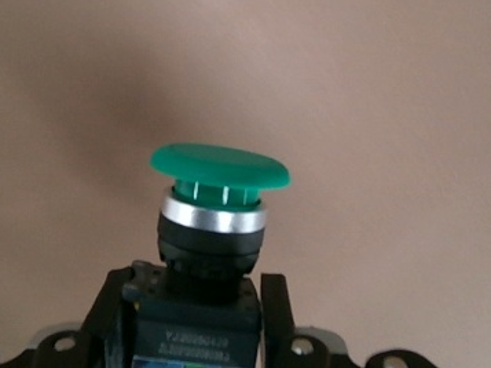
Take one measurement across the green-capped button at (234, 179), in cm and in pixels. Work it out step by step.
Real size ≈ 3.6 cm
Edge pixels: (157, 169), (286, 186)
Size in pixels = √((286 - 157)² + (186 - 169)²) = 130 px
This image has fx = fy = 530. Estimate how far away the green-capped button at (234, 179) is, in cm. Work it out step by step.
Distance from the camera = focal length × real size / size in pixels = 530 × 3.6 / 130 = 14.7 cm
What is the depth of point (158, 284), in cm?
13.8
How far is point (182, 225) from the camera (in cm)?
13.9
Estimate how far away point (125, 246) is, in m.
0.331
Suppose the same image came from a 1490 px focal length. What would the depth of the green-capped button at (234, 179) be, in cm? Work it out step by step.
Distance from the camera = focal length × real size / size in pixels = 1490 × 3.6 / 130 = 41.3 cm
